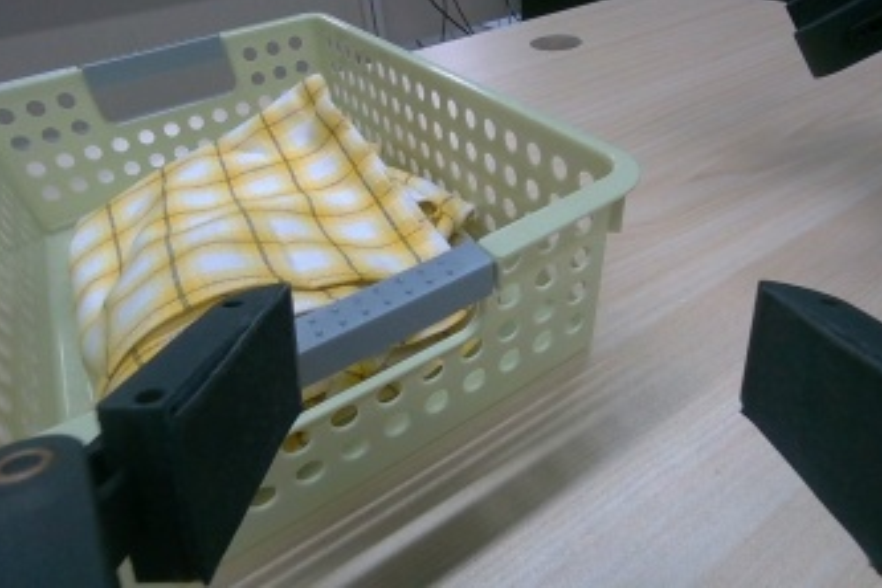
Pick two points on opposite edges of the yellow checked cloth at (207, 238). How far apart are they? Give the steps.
True size ≈ 14.2 cm
Opposite edges: (75, 297), (383, 161)
Size in pixels = √((383 − 75)² + (297 − 161)²) = 337 px
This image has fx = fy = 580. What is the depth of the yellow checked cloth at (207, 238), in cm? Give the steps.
Depth = focal length × true size ÷ size in pixels = 580 × 14.2 ÷ 337 = 24.4 cm
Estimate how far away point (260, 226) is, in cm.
22.5
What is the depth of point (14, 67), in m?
1.305
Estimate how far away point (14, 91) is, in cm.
30.3
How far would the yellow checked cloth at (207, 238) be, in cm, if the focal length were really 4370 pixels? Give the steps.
Depth = focal length × true size ÷ size in pixels = 4370 × 14.2 ÷ 337 = 184.1 cm
